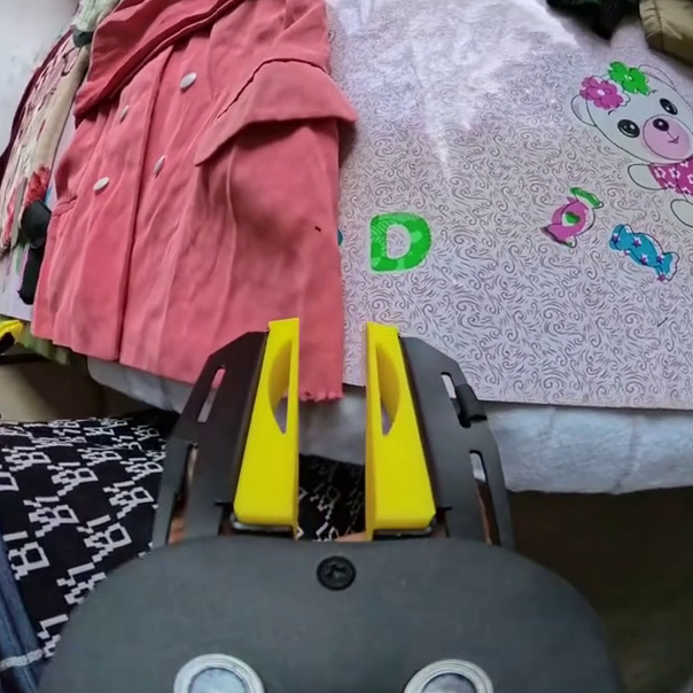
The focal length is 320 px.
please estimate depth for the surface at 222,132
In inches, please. 8.9
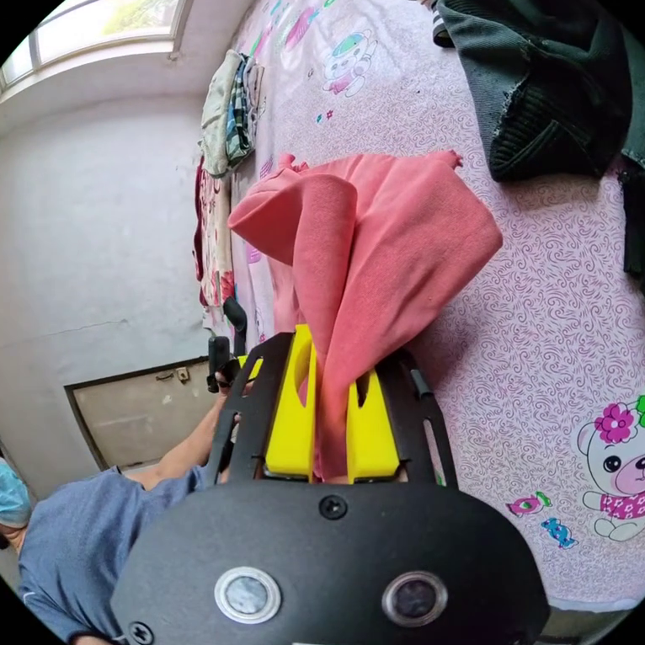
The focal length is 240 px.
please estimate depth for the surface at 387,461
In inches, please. 2.4
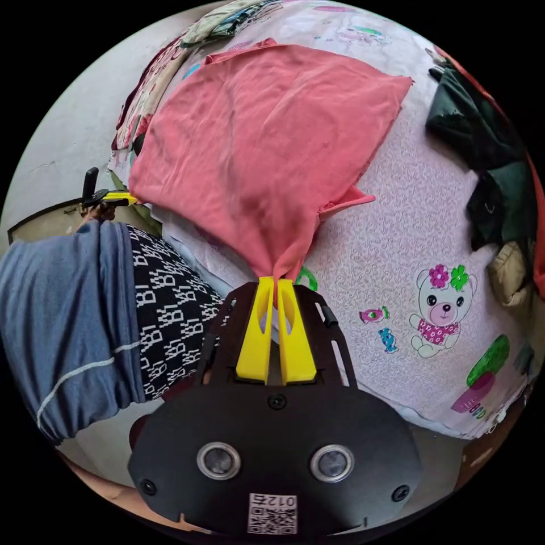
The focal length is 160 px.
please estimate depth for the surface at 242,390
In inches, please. 1.9
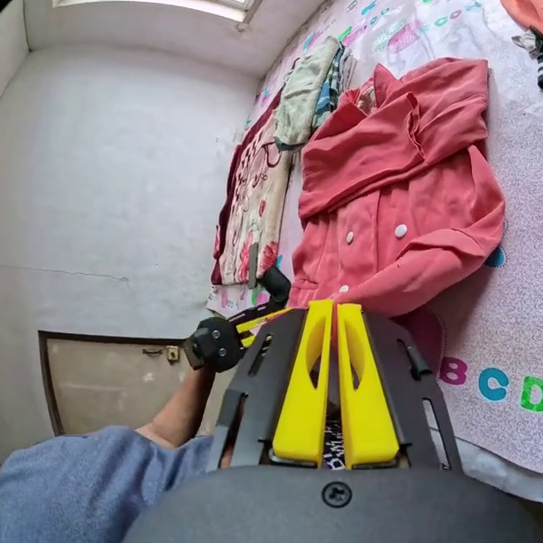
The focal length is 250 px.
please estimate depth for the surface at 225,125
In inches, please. 92.9
